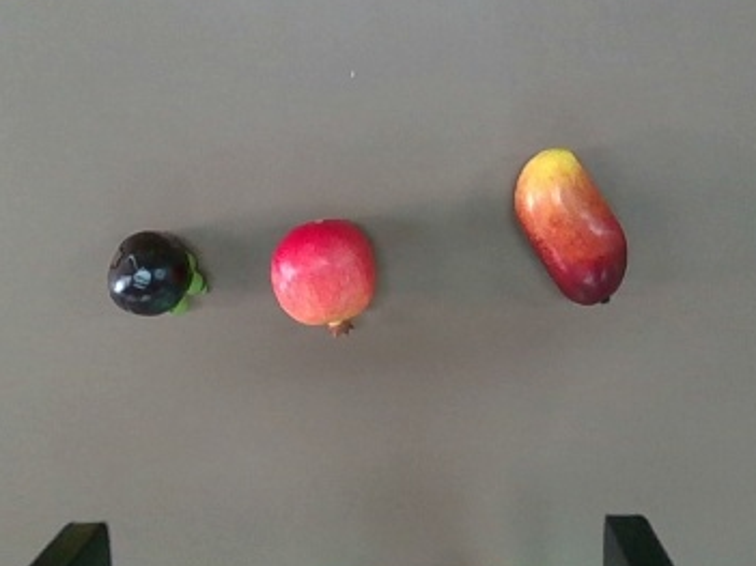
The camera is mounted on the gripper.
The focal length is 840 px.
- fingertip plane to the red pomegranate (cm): 42.5
